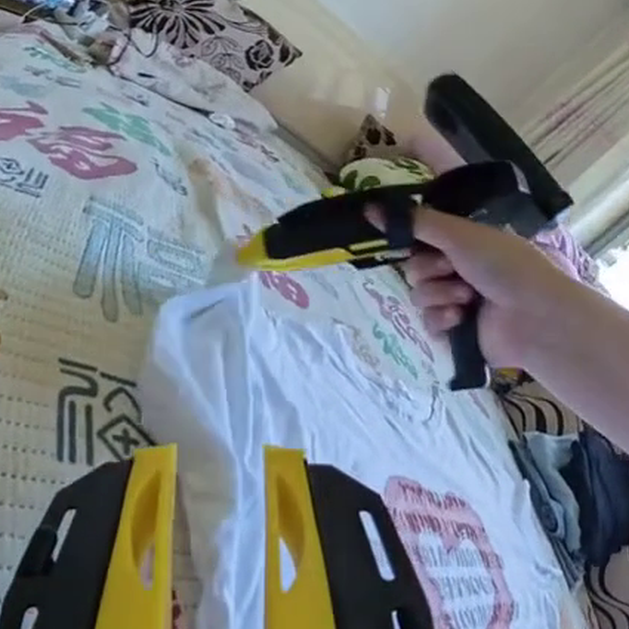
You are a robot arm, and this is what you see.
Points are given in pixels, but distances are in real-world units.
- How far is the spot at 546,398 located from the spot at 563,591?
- Approximately 0.756 m
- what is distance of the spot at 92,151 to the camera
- Approximately 0.471 m
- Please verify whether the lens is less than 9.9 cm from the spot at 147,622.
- Yes
